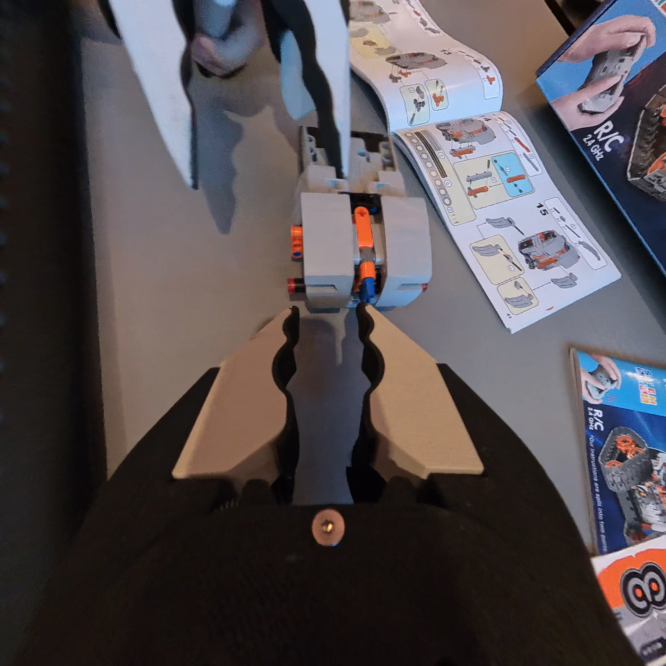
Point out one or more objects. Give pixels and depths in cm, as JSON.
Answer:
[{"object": "blue cardboard box", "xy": [612, 90], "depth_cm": 21.5}]

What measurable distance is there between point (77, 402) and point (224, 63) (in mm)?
208

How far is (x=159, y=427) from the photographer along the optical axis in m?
0.073

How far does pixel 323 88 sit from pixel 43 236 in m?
0.159

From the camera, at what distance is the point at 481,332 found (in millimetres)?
192

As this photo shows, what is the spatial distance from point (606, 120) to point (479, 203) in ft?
0.385

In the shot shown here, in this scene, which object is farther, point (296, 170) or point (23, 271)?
point (296, 170)

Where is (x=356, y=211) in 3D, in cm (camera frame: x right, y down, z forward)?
(1.2, -6.2, 14.3)

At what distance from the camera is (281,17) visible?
0.467 ft

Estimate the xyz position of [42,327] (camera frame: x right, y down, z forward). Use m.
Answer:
(-0.134, -0.002, 0.129)

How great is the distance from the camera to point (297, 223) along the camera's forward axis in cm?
15.3

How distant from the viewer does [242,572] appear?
1.76 inches

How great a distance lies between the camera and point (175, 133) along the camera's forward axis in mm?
115

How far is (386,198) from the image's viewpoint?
0.469ft

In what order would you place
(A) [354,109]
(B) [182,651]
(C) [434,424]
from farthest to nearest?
(A) [354,109]
(C) [434,424]
(B) [182,651]

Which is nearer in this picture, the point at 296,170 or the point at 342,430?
the point at 342,430

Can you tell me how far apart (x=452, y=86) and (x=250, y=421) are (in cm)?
31.3

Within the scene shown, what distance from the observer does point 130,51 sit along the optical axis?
0.344 feet
